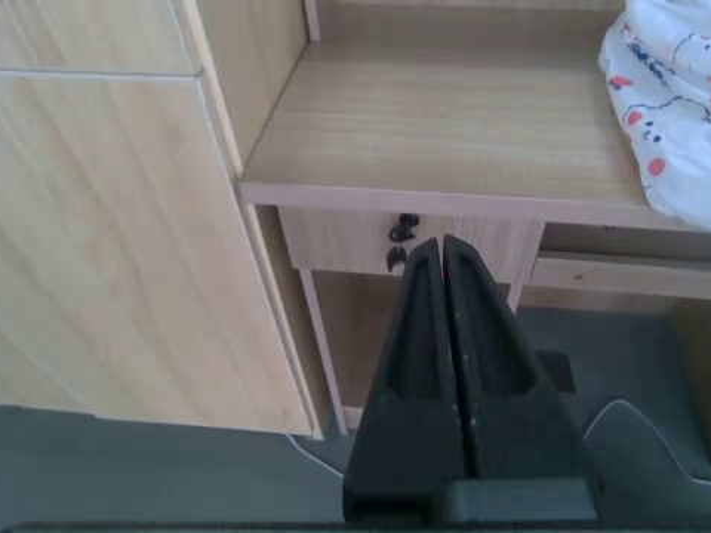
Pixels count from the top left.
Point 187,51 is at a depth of 14.4 inches.
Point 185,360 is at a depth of 28.3 inches.
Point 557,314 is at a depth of 42.1 inches.
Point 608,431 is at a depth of 35.6 inches.
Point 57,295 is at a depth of 25.0 inches.
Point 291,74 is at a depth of 23.0 inches.
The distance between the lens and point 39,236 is 21.7 inches.
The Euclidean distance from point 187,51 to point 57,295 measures 16.2 inches.
